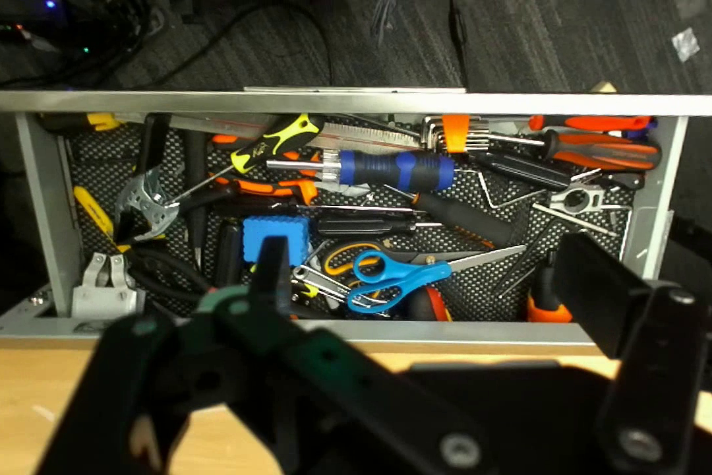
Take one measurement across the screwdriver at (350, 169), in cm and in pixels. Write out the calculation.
Real span ≈ 18.4 cm
Endpoints: (277, 168), (453, 172)
Apparent span = sqrt((453 - 277)^2 + (172 - 168)^2) = 176 px
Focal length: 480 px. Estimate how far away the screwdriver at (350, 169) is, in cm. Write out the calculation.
Depth = focal length * real span / apparent span = 480 * 18.4 / 176 = 50.2 cm
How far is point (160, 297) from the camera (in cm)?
54.6
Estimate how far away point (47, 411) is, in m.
0.504
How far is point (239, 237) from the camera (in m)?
0.522
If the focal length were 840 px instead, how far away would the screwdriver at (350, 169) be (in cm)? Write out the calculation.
Depth = focal length * real span / apparent span = 840 * 18.4 / 176 = 87.8 cm
